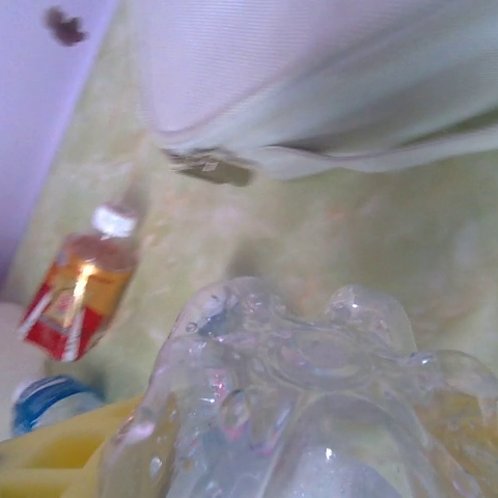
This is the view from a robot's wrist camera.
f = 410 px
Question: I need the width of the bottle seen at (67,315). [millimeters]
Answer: About 56 millimeters.

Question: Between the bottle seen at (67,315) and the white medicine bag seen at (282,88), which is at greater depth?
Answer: The bottle.

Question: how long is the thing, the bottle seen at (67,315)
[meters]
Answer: About 0.133 meters.

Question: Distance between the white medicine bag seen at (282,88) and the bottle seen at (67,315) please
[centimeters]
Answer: About 26.3 centimeters.

